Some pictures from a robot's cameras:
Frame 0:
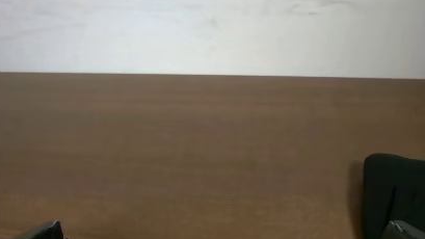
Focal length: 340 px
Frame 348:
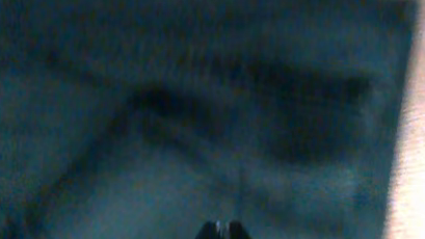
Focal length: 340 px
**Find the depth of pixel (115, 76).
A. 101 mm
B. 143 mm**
B

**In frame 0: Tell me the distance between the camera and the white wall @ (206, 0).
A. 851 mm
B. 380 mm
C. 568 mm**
C

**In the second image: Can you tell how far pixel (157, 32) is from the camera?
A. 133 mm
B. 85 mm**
A

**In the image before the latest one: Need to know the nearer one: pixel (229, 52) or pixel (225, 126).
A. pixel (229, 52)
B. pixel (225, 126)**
B

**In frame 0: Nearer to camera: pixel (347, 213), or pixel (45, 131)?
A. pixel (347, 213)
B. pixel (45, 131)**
A

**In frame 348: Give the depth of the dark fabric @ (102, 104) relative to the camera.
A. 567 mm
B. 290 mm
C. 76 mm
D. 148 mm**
D

